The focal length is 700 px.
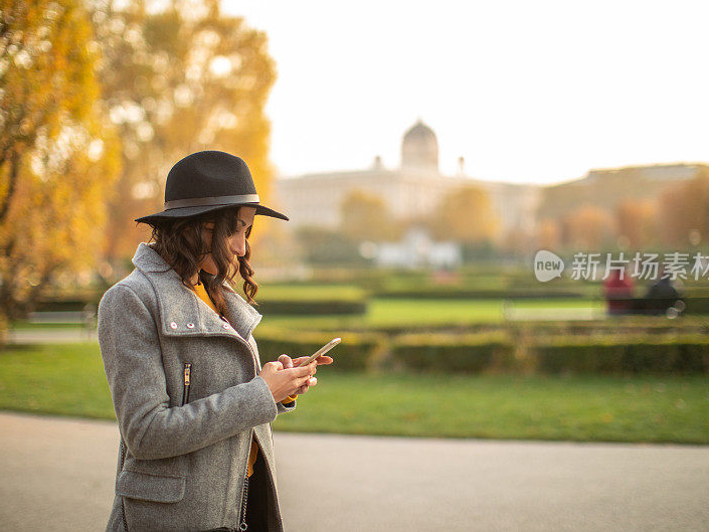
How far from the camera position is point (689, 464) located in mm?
4334

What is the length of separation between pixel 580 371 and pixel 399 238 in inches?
2096

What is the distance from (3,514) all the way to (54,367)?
5.60 metres

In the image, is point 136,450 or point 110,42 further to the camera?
point 110,42

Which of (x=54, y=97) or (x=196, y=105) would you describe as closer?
(x=54, y=97)

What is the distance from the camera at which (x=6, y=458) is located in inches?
175

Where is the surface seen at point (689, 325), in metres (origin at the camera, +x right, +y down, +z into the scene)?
(4.33, 0.77, 9.03)

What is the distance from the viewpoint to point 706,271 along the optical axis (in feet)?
20.2

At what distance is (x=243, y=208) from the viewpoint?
5.64 ft

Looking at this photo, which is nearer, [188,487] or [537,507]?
[188,487]

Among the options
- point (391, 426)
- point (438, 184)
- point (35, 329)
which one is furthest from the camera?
point (438, 184)

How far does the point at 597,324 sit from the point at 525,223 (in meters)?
64.9

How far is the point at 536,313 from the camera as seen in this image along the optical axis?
42.1ft

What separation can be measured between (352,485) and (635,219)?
71.4 feet

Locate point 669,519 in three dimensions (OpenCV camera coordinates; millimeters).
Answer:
(1514, 1219, 3356)

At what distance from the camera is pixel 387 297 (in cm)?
2550

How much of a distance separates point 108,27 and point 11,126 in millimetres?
13106

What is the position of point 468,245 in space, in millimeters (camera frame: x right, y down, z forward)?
(9908, -1752, 60836)

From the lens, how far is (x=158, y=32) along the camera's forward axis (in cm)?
1963

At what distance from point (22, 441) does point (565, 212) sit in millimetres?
50118

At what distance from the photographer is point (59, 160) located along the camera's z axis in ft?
31.3

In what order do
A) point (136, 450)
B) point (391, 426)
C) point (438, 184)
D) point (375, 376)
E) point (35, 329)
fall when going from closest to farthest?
1. point (136, 450)
2. point (391, 426)
3. point (375, 376)
4. point (35, 329)
5. point (438, 184)

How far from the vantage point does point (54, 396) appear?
6799 millimetres
